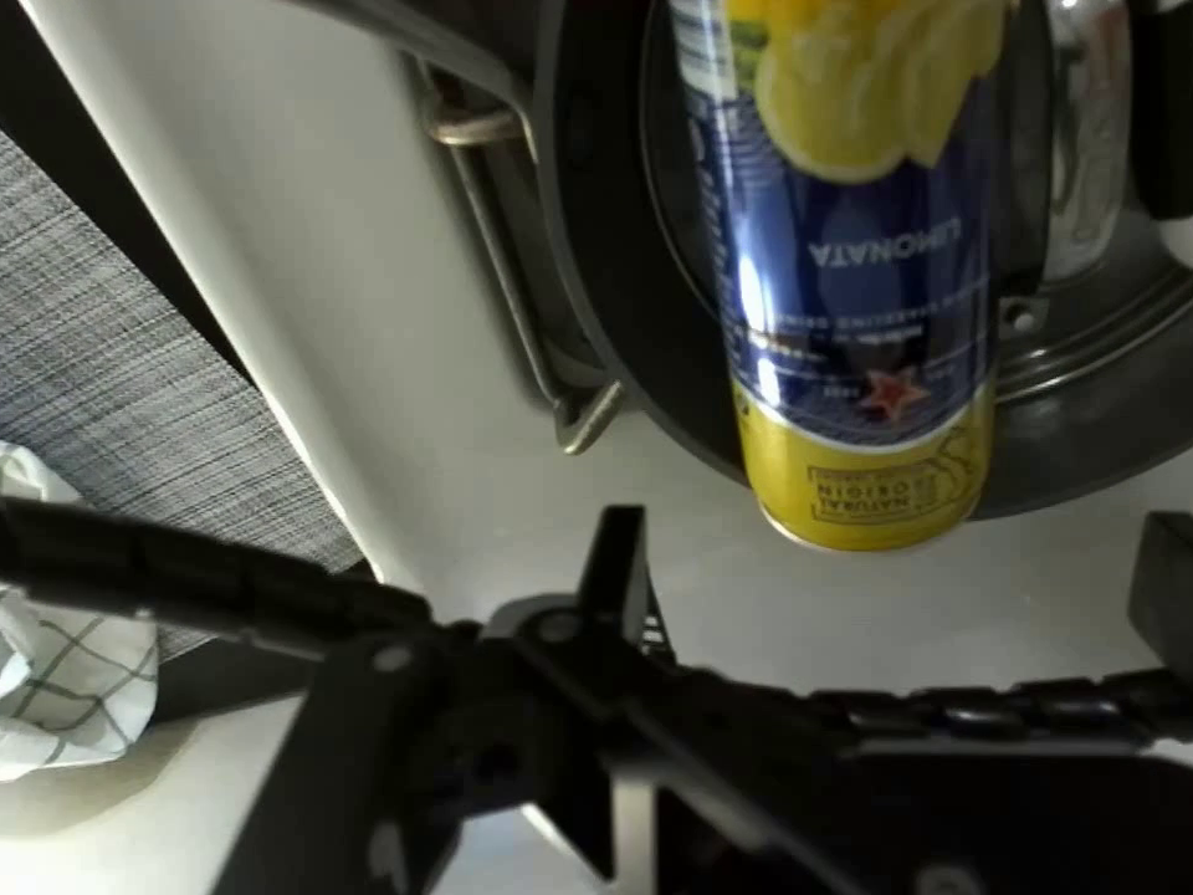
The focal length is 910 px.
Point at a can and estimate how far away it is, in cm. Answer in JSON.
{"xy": [841, 101], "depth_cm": 13.6}
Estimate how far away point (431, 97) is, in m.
0.221
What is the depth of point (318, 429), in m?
0.275
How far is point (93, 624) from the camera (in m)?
0.517
